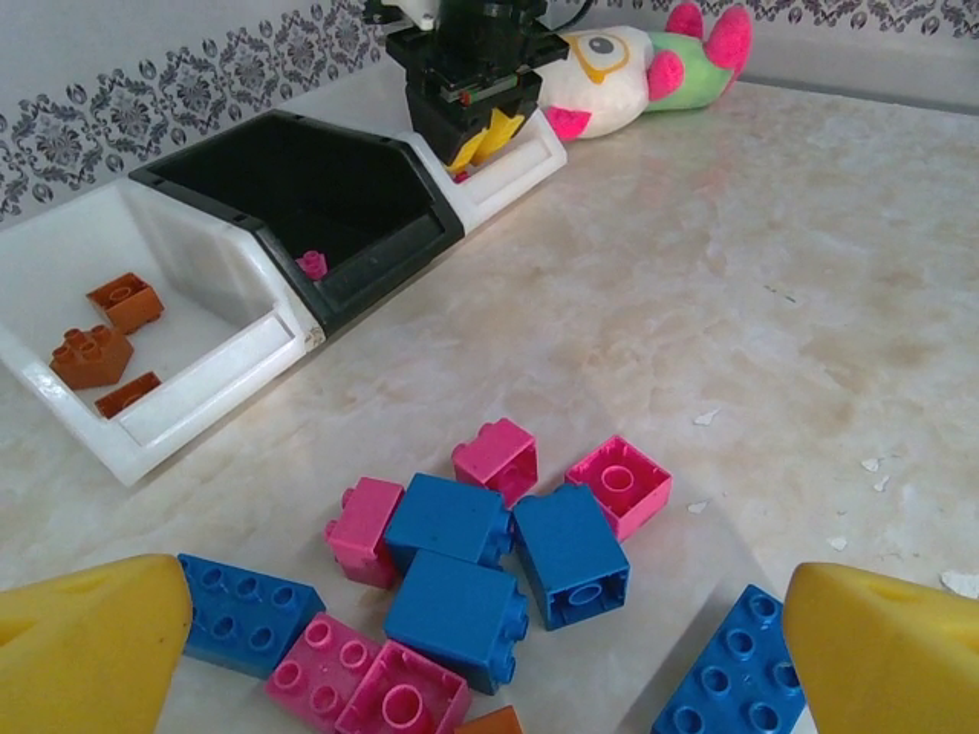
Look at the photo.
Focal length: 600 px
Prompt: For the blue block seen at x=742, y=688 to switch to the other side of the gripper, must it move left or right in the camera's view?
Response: left

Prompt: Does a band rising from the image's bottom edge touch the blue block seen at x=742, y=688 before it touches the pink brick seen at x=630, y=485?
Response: yes

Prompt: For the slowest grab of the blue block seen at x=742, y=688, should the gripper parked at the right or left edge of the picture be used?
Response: left

